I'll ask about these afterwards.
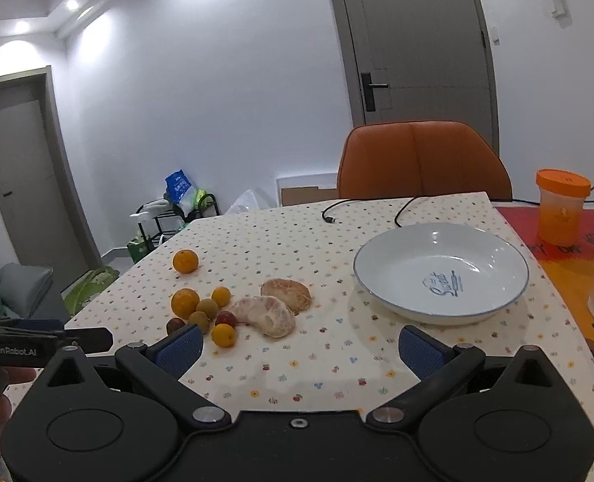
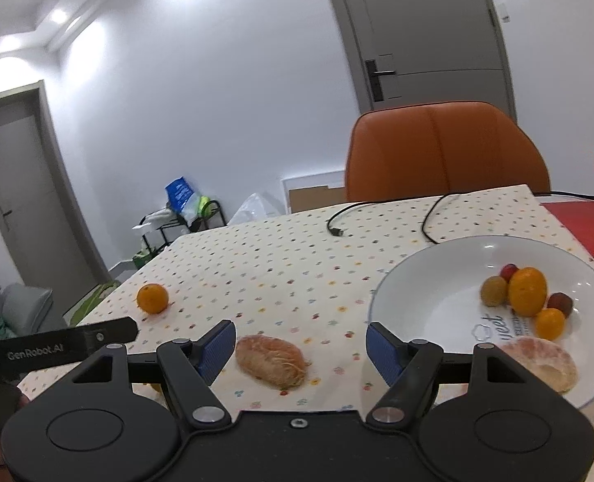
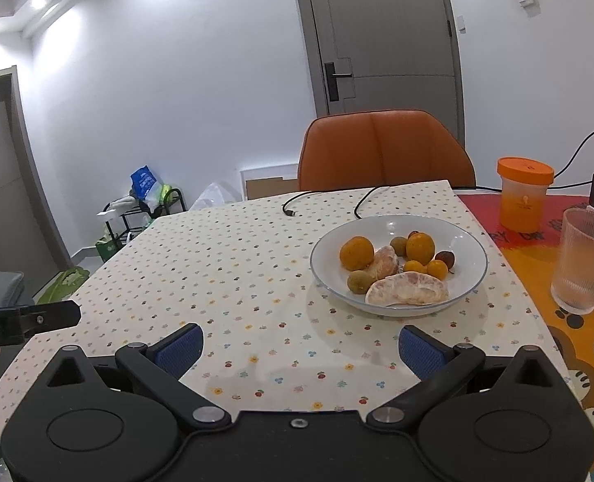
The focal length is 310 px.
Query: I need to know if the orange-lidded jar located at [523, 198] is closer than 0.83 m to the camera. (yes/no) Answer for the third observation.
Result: yes
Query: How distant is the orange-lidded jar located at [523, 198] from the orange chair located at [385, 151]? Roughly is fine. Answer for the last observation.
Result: 0.45 m
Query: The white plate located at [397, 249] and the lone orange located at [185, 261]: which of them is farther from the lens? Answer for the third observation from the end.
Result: the lone orange
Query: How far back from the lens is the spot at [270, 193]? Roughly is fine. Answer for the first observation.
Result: 1.99 m
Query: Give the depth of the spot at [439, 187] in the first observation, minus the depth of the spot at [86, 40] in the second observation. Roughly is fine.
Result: -0.90 m
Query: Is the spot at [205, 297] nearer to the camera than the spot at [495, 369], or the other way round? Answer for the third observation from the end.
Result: the spot at [495, 369]
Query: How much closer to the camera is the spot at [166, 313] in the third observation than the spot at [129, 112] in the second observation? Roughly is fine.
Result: 1.49 m
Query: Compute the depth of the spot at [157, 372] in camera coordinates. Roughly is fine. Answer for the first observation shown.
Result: 0.07 m
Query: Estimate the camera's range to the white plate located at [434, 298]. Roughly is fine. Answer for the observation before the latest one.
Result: 0.24 m
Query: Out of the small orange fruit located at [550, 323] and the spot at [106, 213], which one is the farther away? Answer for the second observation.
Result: the spot at [106, 213]
